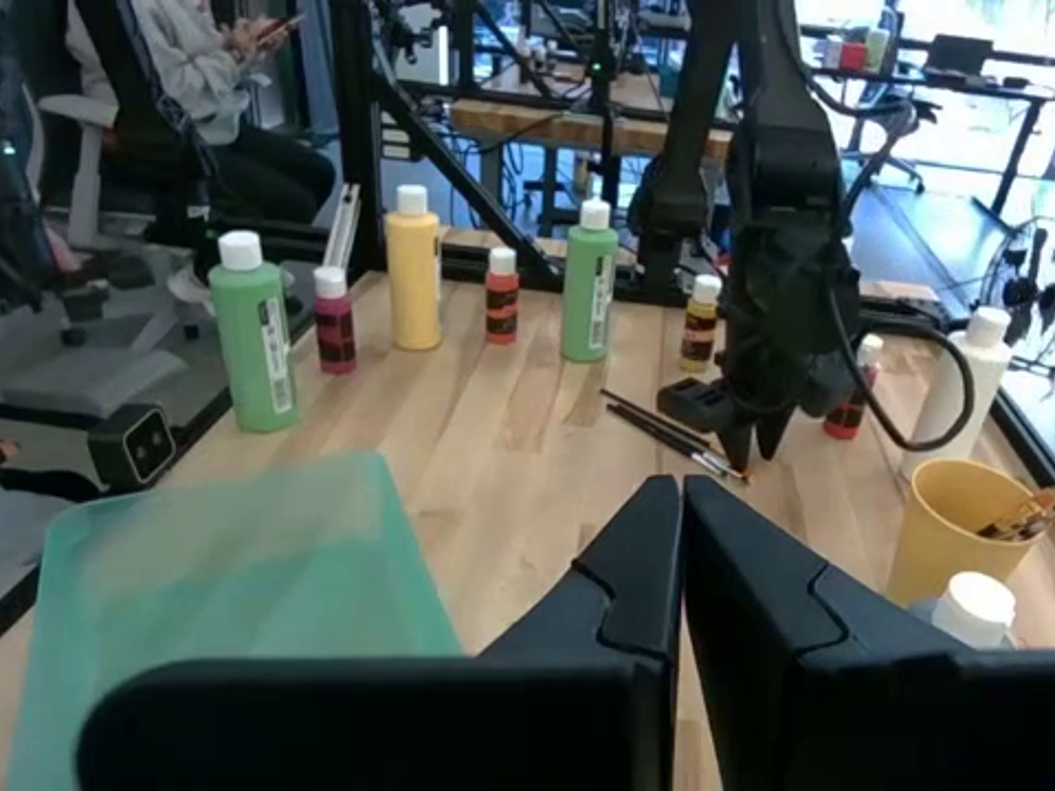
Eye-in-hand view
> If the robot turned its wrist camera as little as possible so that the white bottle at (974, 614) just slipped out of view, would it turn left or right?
left
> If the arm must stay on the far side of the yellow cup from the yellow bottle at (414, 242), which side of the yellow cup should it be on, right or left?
right
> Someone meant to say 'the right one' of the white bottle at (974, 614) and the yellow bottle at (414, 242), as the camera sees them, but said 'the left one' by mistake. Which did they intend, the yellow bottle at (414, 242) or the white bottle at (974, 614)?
the white bottle
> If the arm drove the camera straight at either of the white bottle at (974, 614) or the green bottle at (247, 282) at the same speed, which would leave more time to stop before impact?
the green bottle
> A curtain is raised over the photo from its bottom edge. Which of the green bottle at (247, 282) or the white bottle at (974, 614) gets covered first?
the white bottle
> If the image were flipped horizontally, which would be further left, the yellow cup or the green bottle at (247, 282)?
the yellow cup
